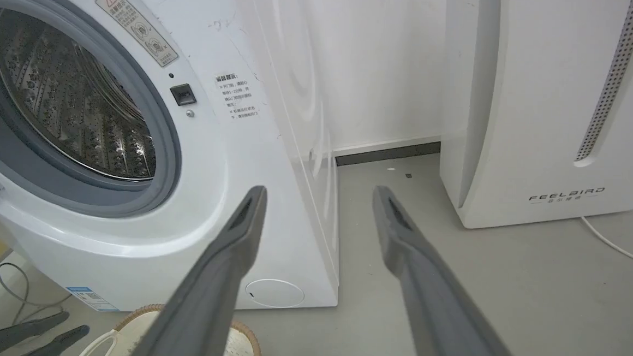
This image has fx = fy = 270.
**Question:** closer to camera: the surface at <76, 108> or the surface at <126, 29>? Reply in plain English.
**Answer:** Going with the surface at <126, 29>.

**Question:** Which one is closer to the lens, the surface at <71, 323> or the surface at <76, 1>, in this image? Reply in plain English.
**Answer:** The nearer one is the surface at <76, 1>.

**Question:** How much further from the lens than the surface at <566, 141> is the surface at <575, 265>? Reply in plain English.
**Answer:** About 7.0 cm.

